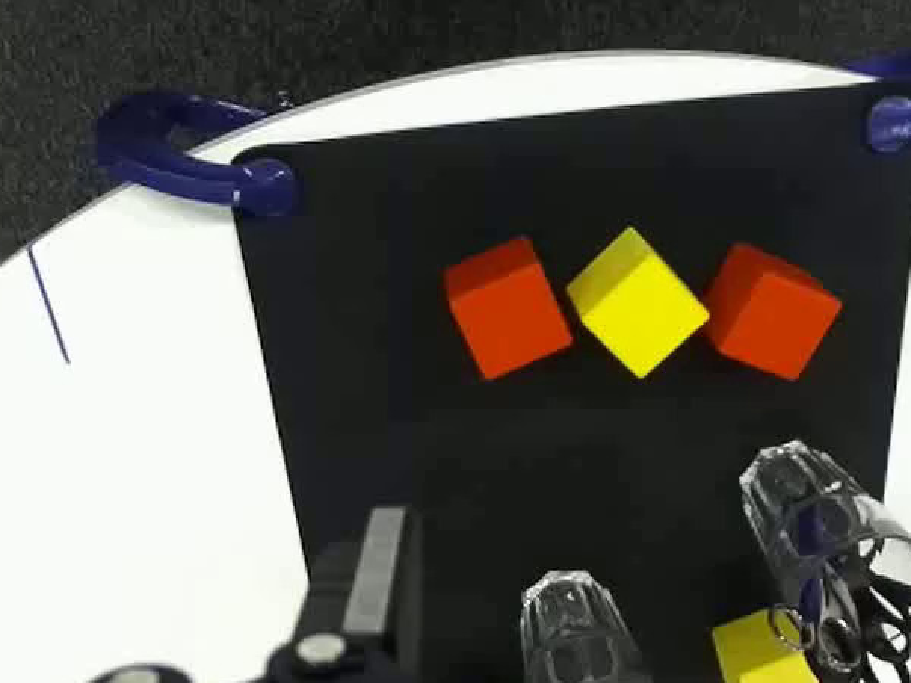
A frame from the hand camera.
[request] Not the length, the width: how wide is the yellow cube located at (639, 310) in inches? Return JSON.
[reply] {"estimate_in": 2.5}
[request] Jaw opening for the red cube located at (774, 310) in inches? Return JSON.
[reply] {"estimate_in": 2.6}
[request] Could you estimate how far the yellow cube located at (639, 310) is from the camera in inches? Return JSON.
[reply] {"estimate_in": 20.8}
